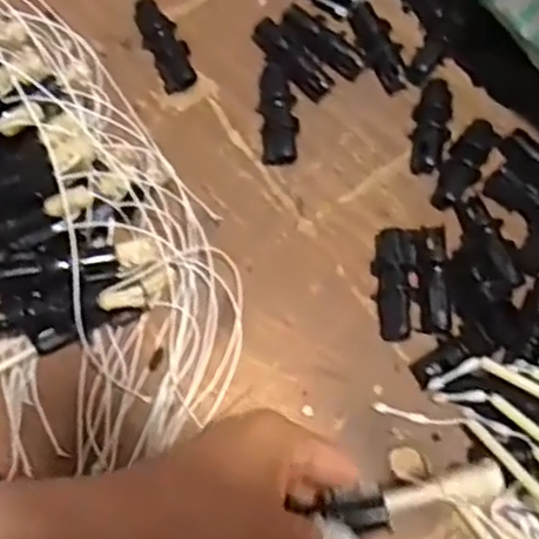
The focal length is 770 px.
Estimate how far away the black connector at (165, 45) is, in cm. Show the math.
Edge pixels: (140, 0), (187, 90)
Actual size: about 6.9 cm
Size in pixels = sqrt((187 - 140)^2 + (90 - 0)^2) = 102 px
Distance from the camera = focal length * actual size / size in pixels = 770 * 6.9 / 102 = 52.1 cm
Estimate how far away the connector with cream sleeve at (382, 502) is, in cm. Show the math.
Edge pixels: (299, 513), (503, 473)
Actual size: about 8.9 cm
Size in pixels = sqrt((503 - 299)^2 + (513 - 473)^2) = 208 px
Distance from the camera = focal length * actual size / size in pixels = 770 * 8.9 / 208 = 32.9 cm
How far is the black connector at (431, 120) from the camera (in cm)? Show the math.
Edge pixels: (436, 77), (426, 174)
Actual size: about 6.4 cm
Size in pixels = sqrt((436 - 426)^2 + (174 - 77)^2) = 98 px
Distance from the camera = focal length * actual size / size in pixels = 770 * 6.4 / 98 = 50.3 cm
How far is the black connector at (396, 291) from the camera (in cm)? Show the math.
Edge pixels: (393, 227), (393, 342)
Actual size: about 6.9 cm
Size in pixels = 342 - 227 = 115 px
Distance from the camera = focal length * actual size / size in pixels = 770 * 6.9 / 115 = 46.2 cm
